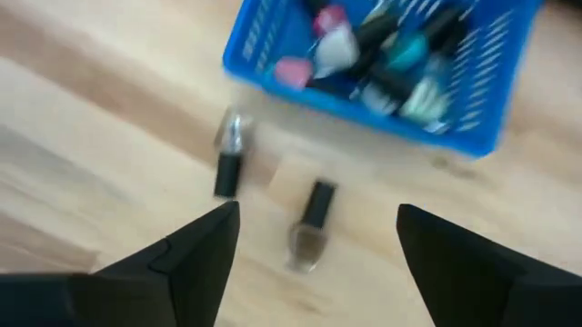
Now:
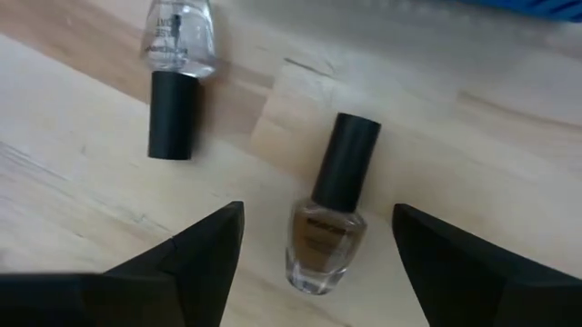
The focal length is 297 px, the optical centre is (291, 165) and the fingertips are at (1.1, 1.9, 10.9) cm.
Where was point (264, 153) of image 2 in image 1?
[275, 196]
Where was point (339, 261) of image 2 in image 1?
[315, 254]
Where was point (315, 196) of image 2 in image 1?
[303, 219]
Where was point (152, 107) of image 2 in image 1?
[218, 170]
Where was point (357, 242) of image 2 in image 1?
[324, 246]
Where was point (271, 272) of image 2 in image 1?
[275, 263]
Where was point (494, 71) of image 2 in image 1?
[392, 163]
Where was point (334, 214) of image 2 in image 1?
[313, 229]
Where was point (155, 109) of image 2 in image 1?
[220, 171]
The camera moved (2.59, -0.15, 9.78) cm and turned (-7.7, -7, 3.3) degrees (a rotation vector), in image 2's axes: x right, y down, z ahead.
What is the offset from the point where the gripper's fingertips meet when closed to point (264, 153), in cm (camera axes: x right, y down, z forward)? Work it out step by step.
Same point in image 1: (275, 196)
Lens distortion: small
Corrected for the turn = (275, 196) rotated by (7.7, 7, -3.3) degrees = (312, 156)
Disparity in x = 312 - 264 = 48 px
Pixels from centre = 312 - 291 = 21 px
Depth = (focal length × move right - pixels from centre × move ahead) / disparity = (297 × 2.59 - 21 × 9.78) / 48 = (769.23 - 205.38) / 48 = 563.85 / 48 = 11.7 cm
Right of the camera = (x - centre x) × depth / focal length = (264 - 291) × 11.7 / 297 = -1.1 cm
Down from the camera = (y - centre y) × depth / focal length = (153 - 165) × 11.7 / 297 = -0.5 cm
From the fingertips = (right, down, depth) - fingertips = (-1.1, -0.5, 11.7) - (1.1, 1.9, 10.9) = (-2.2, -2.4, 0.8) cm
Is that point where the fingertips would close? no
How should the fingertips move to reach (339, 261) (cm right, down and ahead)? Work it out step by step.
Same point in image 1: (315, 254)
Lens distortion: small
Corrected for the turn = (315, 254) rotated by (7.7, 7, -3.3) degrees = (355, 211)
Disparity in y = 211 - 261 = -50 px
Pixels from centre = 211 - 165 = 46 px
Depth = (focal length × move down - pixels from centre × move ahead) / disparity = (297 × (-0.15) - 46 × 9.78) / (-50) = (-44.55 - 449.88) / (-50) = -494.43 / (-50) = 9.9 cm
Right of the camera = (x - centre x) × depth / focal length = (339 - 291) × 9.9 / 297 = 1.6 cm
Down from the camera = (y - centre y) × depth / focal length = (261 - 165) × 9.9 / 297 = 3.2 cm
From the fingertips = (right, down, depth) - fingertips = (1.6, 3.2, 9.9) - (1.1, 1.9, 10.9) = (0.5, 1.3, -1.0) cm
Is that point where the fingertips would close? yes
